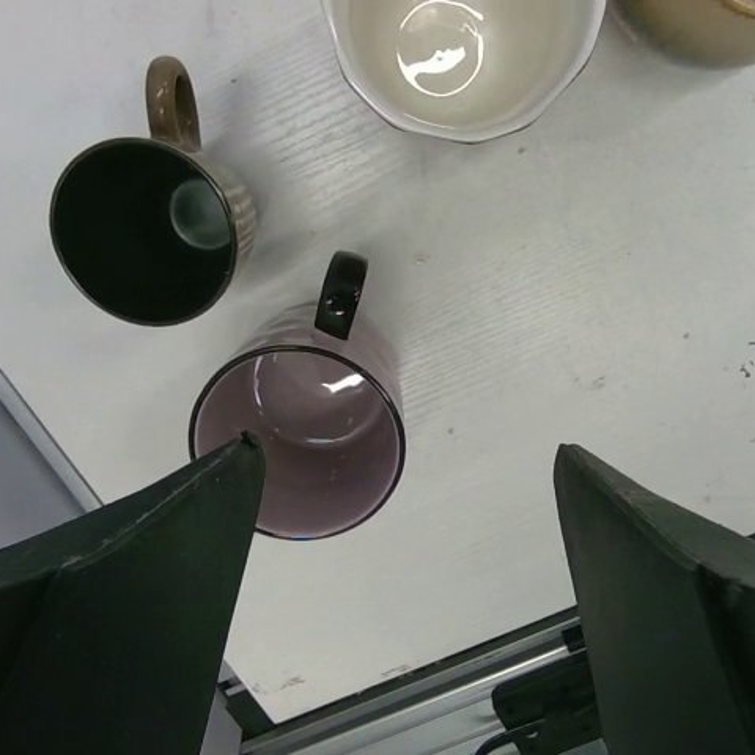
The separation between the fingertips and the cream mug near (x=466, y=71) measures 8.4 inches.
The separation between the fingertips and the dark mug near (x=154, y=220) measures 7.9 inches.
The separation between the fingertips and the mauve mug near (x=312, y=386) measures 7.5 inches.
